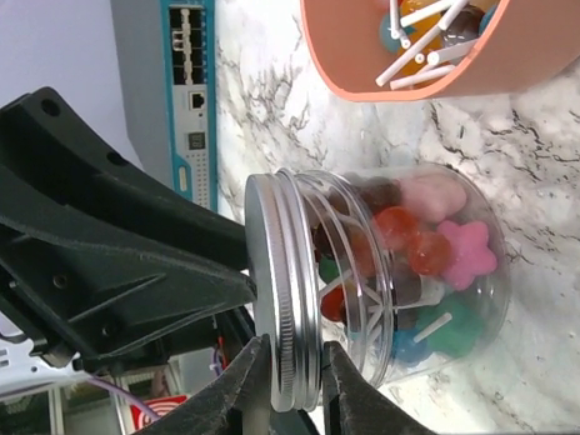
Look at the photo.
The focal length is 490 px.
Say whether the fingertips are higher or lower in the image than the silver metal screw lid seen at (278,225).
Lower.
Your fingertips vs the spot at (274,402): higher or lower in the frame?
Higher.
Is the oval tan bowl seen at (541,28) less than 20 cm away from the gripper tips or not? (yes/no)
yes
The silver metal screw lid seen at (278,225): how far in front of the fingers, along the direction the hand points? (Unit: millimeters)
About 28 mm.
